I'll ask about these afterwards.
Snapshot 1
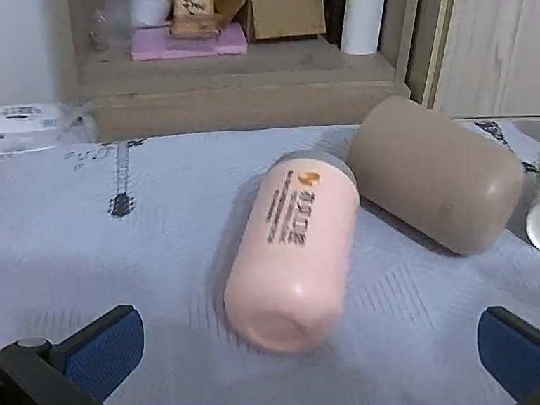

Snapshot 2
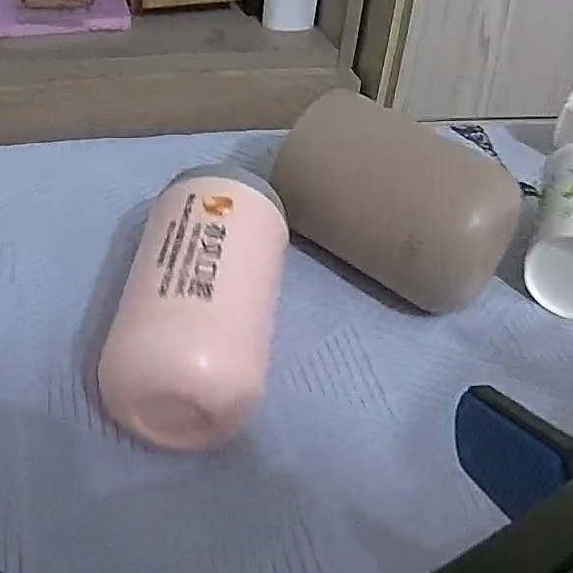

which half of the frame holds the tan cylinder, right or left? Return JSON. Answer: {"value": "right"}
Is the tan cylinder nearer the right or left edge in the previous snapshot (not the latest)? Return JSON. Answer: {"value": "right"}
